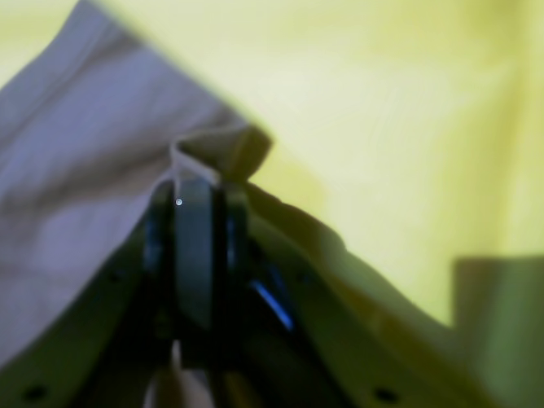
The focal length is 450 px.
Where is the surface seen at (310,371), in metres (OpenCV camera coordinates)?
(0.006, 0.025, 0.068)

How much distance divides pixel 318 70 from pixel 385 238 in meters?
0.058

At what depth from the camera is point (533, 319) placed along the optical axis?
0.131 m

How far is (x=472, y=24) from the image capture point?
148 mm

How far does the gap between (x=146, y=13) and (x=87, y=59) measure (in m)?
0.029

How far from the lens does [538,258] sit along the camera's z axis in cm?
13.4

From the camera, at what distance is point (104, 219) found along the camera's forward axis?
5.51 inches

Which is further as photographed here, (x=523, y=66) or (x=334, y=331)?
(x=523, y=66)

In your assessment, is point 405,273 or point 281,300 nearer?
point 281,300

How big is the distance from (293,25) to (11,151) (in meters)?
0.107

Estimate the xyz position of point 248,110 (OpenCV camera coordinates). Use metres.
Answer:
(-0.008, -0.031, 0.152)

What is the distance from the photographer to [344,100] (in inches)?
5.87

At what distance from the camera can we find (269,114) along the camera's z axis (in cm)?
15.1

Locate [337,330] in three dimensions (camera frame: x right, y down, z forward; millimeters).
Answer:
(10, 20, 71)

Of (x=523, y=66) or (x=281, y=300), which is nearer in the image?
(x=281, y=300)

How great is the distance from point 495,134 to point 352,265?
56 millimetres

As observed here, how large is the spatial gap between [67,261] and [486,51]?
14.5 centimetres

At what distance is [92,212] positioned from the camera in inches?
5.56

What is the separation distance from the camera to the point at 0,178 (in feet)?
0.478

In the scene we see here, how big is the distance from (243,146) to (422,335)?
78 millimetres

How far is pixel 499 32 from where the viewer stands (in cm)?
14.6
